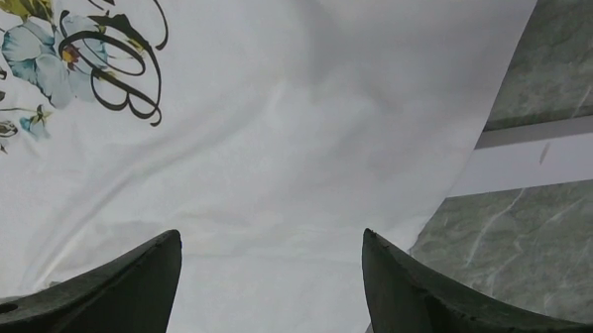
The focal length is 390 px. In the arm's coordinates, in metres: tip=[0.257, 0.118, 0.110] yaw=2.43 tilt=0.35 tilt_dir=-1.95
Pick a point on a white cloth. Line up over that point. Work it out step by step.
White cloth: at (316, 102)
Where the gripper would land: (295, 138)
Gap right in the picture: about 0.012 m
Gap up in the picture: about 0.022 m
Picture right, in the arm's axes = (cos(yaw), sin(yaw)) = (cos(2.43), sin(2.43)) = (-0.757, 0.653)
Picture up, in the arm's axes = (-sin(yaw), cos(yaw)) = (-0.653, -0.757)
Move = gap right * picture right + gap up * picture up = 0.012 * (-0.757, 0.653) + 0.022 * (-0.653, -0.757) = (-0.023, -0.009) m
Target = tip + move = (0.257, 0.118) + (-0.023, -0.009) = (0.234, 0.109) m
Length of the move = sqrt((-0.023)^2 + (-0.009)^2) = 0.025 m
Lined up before moving (within 0.02 m)? 0.025 >= 0.02, so no
